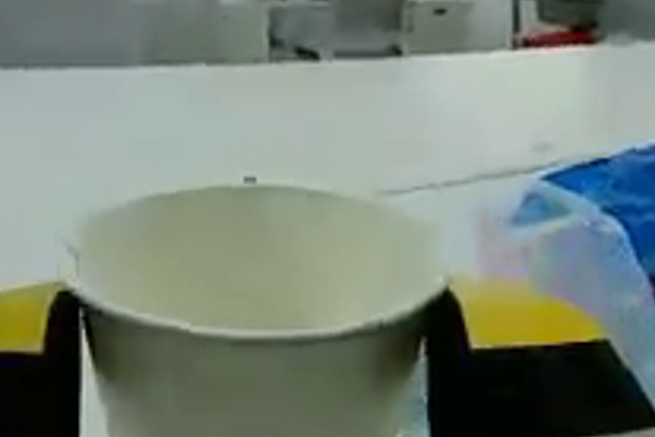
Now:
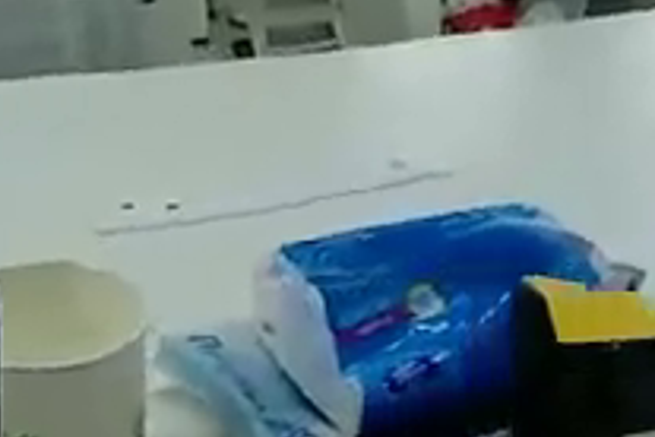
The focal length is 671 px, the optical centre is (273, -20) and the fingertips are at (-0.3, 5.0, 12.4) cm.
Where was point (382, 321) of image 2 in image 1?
out of view
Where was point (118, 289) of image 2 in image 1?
[371, 222]
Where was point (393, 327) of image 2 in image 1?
out of view
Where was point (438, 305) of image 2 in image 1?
out of view
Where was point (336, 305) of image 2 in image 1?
[642, 244]
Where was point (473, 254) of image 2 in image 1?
out of view
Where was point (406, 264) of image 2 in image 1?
out of view
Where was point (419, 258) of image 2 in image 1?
out of view
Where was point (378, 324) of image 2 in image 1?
out of view
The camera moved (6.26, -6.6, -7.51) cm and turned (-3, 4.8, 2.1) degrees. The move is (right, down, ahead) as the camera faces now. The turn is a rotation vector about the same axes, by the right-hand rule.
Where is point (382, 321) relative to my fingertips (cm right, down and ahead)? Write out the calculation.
Same point in image 1: out of view, so can't triangulate
Depth by eye: about 23.5 cm
Right of the camera: about 4.3 cm
Down from the camera: about 13.3 cm
Offset = (right, down, depth) - fingertips = (4.3, 13.3, 23.5) - (-0.3, 5.0, 12.4) = (4.6, 8.3, 11.1) cm
Between the fingers? no
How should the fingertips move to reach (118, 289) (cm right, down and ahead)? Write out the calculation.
Same point in image 1: (371, 222)
Lens distortion: too large to triangulate
Depth by eye: about 21.7 cm
Right of the camera: about -5.5 cm
Down from the camera: about 11.0 cm
Offset = (right, down, depth) - fingertips = (-5.5, 11.0, 21.7) - (-0.3, 5.0, 12.4) = (-5.2, 6.0, 9.3) cm
Between the fingers? no
